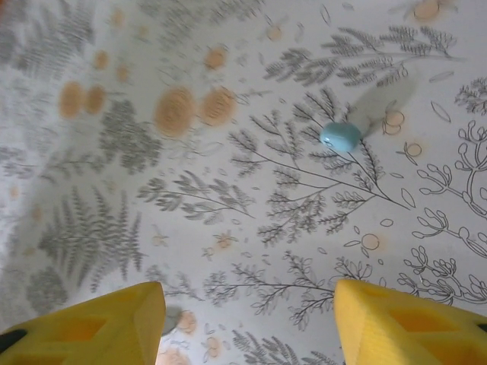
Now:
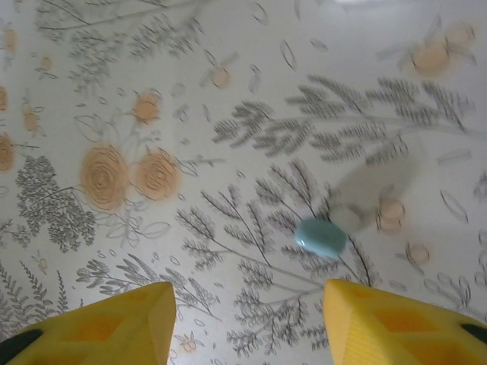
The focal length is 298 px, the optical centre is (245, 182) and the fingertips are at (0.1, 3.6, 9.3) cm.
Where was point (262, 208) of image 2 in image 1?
[297, 125]
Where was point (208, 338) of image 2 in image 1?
[241, 234]
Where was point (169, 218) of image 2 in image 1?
[222, 139]
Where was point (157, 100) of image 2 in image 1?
[224, 52]
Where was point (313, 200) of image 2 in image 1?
[336, 115]
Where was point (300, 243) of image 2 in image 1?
[324, 144]
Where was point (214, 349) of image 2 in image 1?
[246, 243]
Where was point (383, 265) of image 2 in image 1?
[386, 160]
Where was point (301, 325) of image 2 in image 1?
[320, 215]
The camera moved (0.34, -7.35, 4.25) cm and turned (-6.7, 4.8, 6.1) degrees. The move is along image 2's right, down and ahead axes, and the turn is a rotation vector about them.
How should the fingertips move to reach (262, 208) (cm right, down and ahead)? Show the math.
In image 1: (297, 125)
Lens distortion: small
With the camera's turn undone = (297, 125) rotated by (6.7, -4.8, -6.1) degrees = (264, 85)
Shift in y = 85 − 208 = -123 px
Pixels from centre = 85 − 182 = -97 px
Depth = (focal length × move down − pixels from centre × move ahead) / shift = (298 × (-7.35) − (-97) × 4.25) / (-123) = (-2190.3 − (-412.25)) / (-123) = -1778.05 / (-123) = 14.5 cm
Right of the camera = (x − centre x) × depth / focal length = (262 − 245) × 14.5 / 298 = 0.8 cm
Down from the camera = (y − centre y) × depth / focal length = (208 − 182) × 14.5 / 298 = 1.3 cm
Offset = (right, down, depth) − fingertips = (0.8, 1.3, 14.5) − (0.1, 3.6, 9.3) = (0.7, -2.3, 5.2) cm
Between the fingers? no
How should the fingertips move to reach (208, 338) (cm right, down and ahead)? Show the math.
In image 1: (241, 234)
Lens distortion: small
With the camera's turn undone = (241, 234) rotated by (6.7, -4.8, -6.1) degrees = (220, 200)
Shift in y = 200 − 338 = -138 px
Pixels from centre = 200 − 182 = 18 px
Depth = (focal length × move down − pixels from centre × move ahead) / shift = (298 × (-7.35) − 18 × 4.25) / (-138) = (-2190.3 − 76.5) / (-138) = -2266.8 / (-138) = 16.4 cm
Right of the camera = (x − centre x) × depth / focal length = (208 − 245) × 16.4 / 298 = -2.0 cm
Down from the camera = (y − centre y) × depth / focal length = (338 − 182) × 16.4 / 298 = 8.6 cm
Offset = (right, down, depth) − fingertips = (-2.0, 8.6, 16.4) − (0.1, 3.6, 9.3) = (-2.1, 5.0, 7.1) cm
Between the fingers? no
